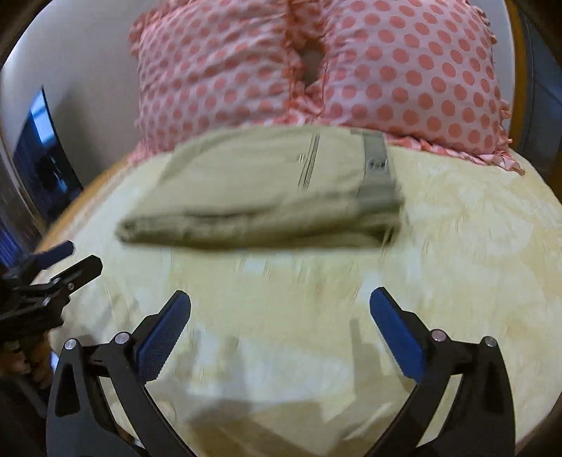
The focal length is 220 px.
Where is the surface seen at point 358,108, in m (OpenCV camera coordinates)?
(0.132, -0.206, 0.312)

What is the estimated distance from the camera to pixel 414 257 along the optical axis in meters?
0.154

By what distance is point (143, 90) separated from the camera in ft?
1.294

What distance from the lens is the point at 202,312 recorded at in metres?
0.153

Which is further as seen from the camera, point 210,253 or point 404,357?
point 210,253

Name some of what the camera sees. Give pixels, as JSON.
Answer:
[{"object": "dark window", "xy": [42, 155]}]

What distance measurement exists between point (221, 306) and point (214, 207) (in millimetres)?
88

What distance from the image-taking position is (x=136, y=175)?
40.4 centimetres

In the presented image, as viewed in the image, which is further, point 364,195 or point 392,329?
point 364,195

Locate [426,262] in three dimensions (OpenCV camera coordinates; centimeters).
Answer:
(12.0, 2.7, 14.8)

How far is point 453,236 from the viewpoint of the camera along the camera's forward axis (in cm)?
15.8

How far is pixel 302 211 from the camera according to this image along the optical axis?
0.559 feet

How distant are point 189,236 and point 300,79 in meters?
0.400

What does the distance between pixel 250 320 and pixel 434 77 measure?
0.418 metres

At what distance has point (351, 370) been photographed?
106 millimetres

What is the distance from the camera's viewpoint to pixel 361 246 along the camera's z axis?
6.82 inches

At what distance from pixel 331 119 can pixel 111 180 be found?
1.828 ft

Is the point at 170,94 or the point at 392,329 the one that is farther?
the point at 170,94
